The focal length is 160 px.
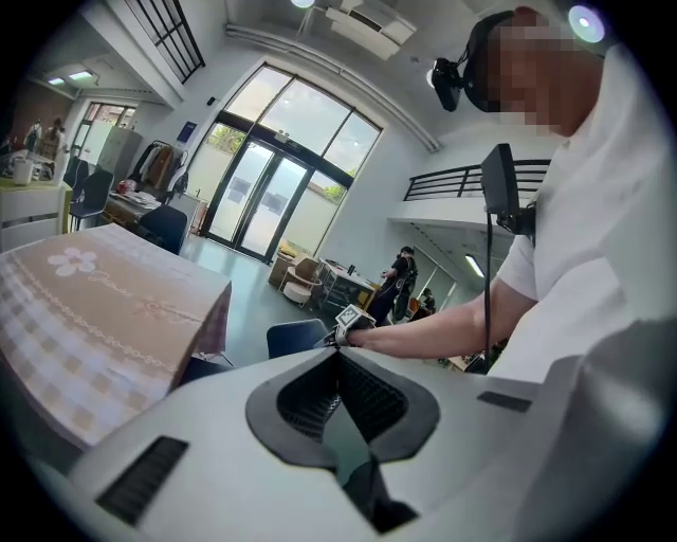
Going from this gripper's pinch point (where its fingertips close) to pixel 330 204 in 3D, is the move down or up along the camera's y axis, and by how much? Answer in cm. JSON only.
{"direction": "up", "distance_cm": 166.9}

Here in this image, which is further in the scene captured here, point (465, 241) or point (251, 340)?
point (465, 241)

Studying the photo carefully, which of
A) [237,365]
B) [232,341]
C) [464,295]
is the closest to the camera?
[237,365]

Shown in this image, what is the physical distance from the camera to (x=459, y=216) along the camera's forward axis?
2.17 metres

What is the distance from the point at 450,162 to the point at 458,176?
0.82 meters

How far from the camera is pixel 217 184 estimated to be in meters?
2.78

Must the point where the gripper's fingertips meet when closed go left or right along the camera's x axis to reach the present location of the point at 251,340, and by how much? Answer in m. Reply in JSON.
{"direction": "left", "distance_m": 0.819}

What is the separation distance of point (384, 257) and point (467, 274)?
3887mm

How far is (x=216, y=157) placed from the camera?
8.502 feet

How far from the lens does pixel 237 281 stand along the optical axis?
222.2cm

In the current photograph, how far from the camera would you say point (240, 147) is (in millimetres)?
2669

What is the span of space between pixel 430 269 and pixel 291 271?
15.158ft

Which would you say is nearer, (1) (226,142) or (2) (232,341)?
(2) (232,341)

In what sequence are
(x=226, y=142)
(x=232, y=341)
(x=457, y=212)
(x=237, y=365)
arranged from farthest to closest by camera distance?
(x=226, y=142), (x=457, y=212), (x=232, y=341), (x=237, y=365)

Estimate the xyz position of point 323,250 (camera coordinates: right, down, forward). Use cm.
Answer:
(-34.5, -48.4, 375.3)

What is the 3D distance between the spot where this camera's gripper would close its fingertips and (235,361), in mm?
1365

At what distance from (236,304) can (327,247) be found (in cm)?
246.5

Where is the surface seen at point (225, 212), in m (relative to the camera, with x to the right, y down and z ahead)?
(-2.505, -1.313, 3.042)

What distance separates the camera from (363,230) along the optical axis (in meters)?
3.87

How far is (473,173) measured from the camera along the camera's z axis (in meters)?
2.23

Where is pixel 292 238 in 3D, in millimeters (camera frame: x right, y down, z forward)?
(-1076, -763, 3685)

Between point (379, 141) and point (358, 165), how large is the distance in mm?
879

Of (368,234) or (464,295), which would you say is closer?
(368,234)

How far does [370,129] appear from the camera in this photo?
3.40 metres

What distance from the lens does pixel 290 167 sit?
3216 millimetres

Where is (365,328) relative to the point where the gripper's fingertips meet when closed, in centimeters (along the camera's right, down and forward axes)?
(7.1, 11.2, 32.7)

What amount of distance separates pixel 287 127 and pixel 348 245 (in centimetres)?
320.6
